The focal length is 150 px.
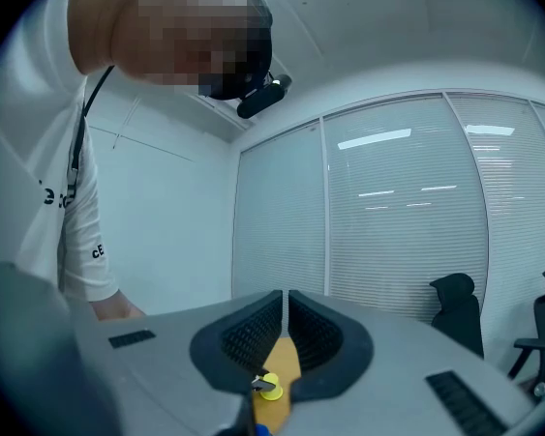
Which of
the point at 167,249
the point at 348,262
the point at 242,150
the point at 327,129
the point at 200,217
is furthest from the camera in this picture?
the point at 242,150

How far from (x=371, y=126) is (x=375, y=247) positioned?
892 millimetres

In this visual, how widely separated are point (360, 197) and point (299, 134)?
2.729 feet

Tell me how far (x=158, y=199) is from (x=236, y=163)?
39.28 inches

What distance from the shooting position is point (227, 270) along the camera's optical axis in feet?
5.546

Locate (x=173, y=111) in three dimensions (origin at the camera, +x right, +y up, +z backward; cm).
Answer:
(-120.9, 126.8, -135.4)

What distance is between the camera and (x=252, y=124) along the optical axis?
5.664 feet

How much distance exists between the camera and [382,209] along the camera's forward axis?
30.59 inches

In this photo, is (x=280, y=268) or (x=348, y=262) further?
(x=280, y=268)

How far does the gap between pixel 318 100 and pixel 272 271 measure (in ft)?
5.602

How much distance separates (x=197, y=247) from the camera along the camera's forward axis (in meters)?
1.499

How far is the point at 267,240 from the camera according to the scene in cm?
133.9

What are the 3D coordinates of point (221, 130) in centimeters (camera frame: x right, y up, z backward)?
(-74.8, 123.9, -186.0)

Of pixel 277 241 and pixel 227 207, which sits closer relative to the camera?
pixel 277 241

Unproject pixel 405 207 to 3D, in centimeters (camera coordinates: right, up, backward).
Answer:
(80.8, 6.6, -68.9)

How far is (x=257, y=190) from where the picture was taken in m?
1.501

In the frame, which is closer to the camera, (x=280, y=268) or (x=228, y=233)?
(x=280, y=268)

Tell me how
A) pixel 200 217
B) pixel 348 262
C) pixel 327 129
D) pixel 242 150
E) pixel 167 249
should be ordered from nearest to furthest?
pixel 348 262, pixel 327 129, pixel 167 249, pixel 200 217, pixel 242 150

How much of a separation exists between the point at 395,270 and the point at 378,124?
103.7cm

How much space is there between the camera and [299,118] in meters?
1.268

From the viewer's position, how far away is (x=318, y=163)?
1.103 m

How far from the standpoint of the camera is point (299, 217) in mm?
1160

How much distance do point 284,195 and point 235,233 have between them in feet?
2.425
